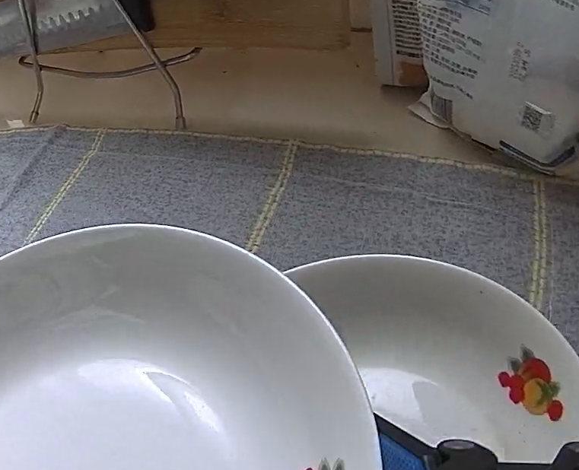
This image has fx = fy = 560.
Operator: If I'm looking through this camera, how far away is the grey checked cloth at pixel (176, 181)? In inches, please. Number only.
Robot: 13.4
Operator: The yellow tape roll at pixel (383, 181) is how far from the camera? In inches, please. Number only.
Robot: Can't see any yellow tape roll.
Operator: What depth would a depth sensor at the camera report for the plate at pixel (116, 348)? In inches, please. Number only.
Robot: 6.3
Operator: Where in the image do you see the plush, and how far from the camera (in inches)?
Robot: Can't see any plush.
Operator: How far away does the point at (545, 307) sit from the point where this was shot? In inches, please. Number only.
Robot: 9.5
